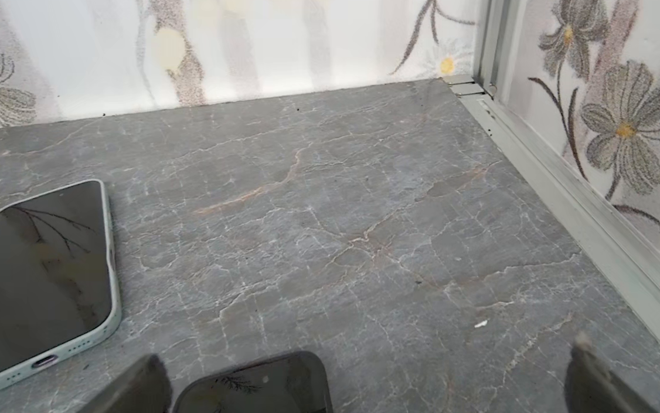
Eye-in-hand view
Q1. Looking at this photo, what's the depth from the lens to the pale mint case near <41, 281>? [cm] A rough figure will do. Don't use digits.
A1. Twenty-eight centimetres

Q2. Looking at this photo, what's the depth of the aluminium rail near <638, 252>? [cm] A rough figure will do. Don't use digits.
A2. Thirty centimetres

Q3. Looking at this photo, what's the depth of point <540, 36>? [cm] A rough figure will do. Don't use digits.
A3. Forty-one centimetres

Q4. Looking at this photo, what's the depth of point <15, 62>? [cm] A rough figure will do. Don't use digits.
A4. Forty-five centimetres

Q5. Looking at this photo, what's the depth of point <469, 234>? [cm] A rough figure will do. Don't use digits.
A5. Twenty-nine centimetres

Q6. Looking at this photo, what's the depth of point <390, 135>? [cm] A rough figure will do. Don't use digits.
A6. Thirty-nine centimetres

